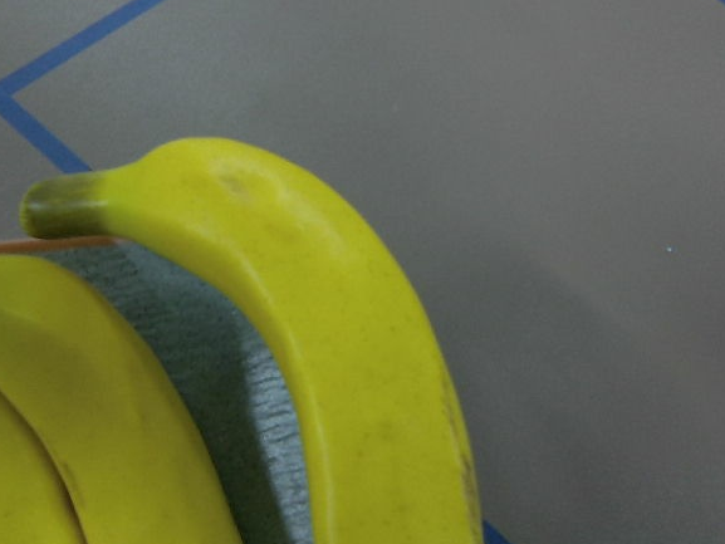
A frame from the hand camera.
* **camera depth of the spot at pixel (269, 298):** 13.5 centimeters
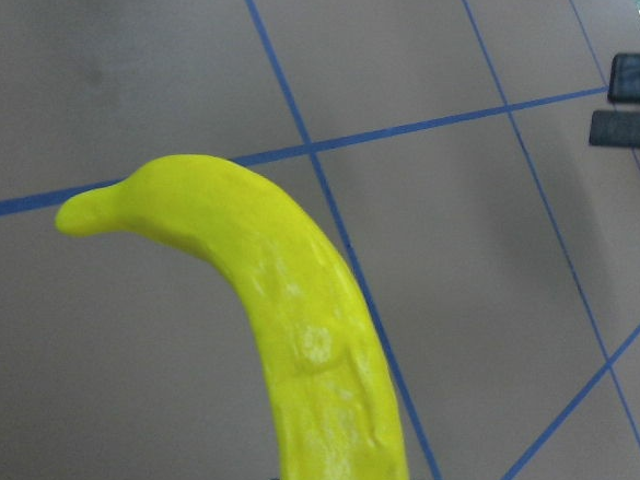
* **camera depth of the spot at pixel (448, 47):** 68.8 centimeters
